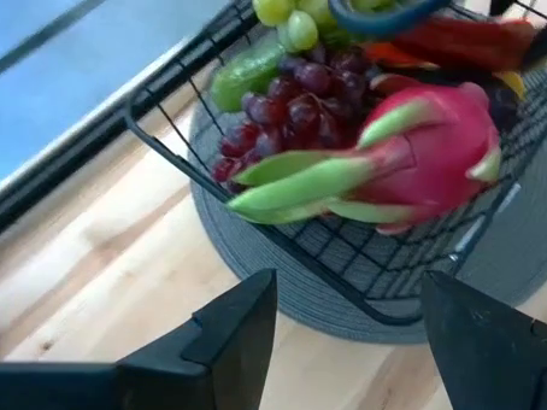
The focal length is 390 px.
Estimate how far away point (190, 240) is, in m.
0.340
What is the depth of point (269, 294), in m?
0.091
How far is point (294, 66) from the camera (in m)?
0.246
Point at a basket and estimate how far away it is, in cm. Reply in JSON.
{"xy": [434, 247], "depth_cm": 33.2}
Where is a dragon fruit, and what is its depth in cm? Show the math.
Position in the image: (421, 163)
Endpoints: (286, 222), (490, 115)
Apparent size = √((490 − 286)² + (222 − 115)²) = 230 px
Real size ≈ 13.6 cm
Distance = focal length × real size ÷ apparent size = 390 × 13.6 ÷ 230 = 23.1 cm
